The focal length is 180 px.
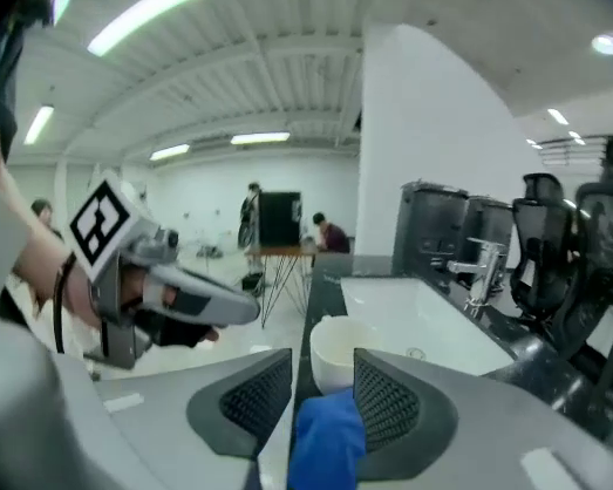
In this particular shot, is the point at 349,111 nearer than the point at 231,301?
No

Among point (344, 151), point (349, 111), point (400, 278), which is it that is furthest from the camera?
point (344, 151)

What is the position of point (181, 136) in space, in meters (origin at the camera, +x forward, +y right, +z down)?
(3.134, -2.678, -2.330)

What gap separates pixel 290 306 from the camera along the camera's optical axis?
202.5 cm

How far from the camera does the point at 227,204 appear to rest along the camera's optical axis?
439.1cm

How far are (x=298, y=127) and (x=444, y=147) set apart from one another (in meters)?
3.003

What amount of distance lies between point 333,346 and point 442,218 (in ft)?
4.880

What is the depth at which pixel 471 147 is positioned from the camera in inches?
56.27

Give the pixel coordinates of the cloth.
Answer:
[324, 448]

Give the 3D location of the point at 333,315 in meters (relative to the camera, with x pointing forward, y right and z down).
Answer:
(0.342, 0.054, 0.146)

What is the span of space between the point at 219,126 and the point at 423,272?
4.106 meters

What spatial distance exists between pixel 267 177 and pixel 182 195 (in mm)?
2474

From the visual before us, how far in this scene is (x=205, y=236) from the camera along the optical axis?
4.497 m

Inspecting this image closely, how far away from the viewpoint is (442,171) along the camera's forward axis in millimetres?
1440

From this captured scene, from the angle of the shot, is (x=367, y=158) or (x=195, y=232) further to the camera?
(x=195, y=232)

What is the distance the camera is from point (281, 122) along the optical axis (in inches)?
117.94

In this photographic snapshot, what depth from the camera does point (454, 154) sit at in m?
1.430

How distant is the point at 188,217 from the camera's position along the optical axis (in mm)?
4461

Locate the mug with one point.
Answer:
(336, 351)
